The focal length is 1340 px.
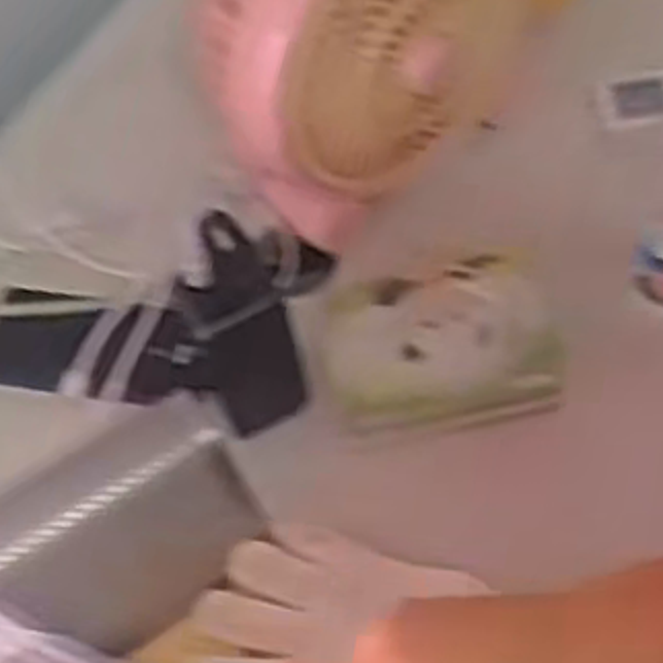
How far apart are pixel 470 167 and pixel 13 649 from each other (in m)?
0.432

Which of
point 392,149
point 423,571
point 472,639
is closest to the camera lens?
point 472,639

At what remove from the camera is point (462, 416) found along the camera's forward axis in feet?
2.651

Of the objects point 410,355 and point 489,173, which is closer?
point 410,355

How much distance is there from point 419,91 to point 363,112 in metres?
0.035

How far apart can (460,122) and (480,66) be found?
2.23 inches

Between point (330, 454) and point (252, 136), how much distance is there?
0.648ft

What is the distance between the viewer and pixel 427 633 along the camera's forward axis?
43.5cm

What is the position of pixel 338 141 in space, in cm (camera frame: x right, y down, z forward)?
(0.5, -11.6, 83.3)

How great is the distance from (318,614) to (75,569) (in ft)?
0.467

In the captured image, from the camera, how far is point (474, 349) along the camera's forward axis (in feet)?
2.537

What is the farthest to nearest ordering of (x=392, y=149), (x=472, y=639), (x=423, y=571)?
(x=392, y=149) → (x=423, y=571) → (x=472, y=639)

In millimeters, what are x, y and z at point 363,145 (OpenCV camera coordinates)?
(20, -115, 844)

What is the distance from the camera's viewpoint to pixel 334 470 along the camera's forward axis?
0.820 metres

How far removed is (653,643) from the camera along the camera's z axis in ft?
1.442

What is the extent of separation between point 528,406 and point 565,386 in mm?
26

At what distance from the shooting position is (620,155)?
0.903 meters

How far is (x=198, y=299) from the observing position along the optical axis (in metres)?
0.740

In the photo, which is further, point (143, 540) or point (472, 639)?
point (143, 540)

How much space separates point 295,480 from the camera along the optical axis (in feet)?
2.702

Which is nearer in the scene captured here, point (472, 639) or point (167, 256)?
point (472, 639)

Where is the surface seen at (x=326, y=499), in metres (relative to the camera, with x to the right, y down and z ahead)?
(-0.003, 0.104, 0.827)

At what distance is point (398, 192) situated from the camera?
2.913 ft
